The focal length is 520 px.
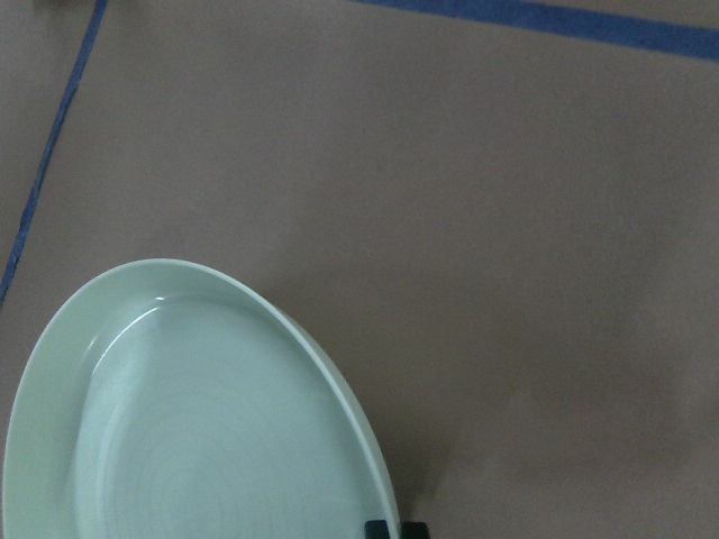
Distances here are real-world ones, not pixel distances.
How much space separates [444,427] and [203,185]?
0.491 ft

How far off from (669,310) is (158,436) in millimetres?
196

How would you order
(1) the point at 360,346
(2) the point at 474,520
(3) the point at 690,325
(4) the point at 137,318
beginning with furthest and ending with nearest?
1. (4) the point at 137,318
2. (1) the point at 360,346
3. (2) the point at 474,520
4. (3) the point at 690,325

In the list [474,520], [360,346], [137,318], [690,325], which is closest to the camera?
[690,325]

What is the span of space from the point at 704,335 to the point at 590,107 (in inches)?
3.10

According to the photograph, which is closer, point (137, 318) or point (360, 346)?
point (360, 346)

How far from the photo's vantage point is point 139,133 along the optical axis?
0.859ft

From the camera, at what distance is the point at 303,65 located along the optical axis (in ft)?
0.72

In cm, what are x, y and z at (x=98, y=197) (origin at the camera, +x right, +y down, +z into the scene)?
(-13.7, -3.9, 27.3)

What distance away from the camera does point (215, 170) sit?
9.35 inches

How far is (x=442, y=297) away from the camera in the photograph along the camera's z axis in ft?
0.61

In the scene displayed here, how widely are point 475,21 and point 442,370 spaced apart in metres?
0.13

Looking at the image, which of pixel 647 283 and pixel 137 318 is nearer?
pixel 647 283

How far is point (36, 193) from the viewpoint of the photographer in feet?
0.97

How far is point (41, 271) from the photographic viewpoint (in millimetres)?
289

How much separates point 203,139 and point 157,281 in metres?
0.07

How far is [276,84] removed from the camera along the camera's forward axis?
8.90 inches

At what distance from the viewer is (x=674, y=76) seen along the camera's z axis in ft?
0.53

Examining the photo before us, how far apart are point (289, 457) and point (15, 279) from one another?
0.22 m

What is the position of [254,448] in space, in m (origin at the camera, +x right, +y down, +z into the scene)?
(-0.039, 0.066, 0.194)

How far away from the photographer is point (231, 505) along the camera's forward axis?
0.652 ft

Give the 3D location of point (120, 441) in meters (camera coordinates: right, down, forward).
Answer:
(-0.105, 0.075, 0.229)

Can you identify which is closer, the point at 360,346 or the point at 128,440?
the point at 360,346
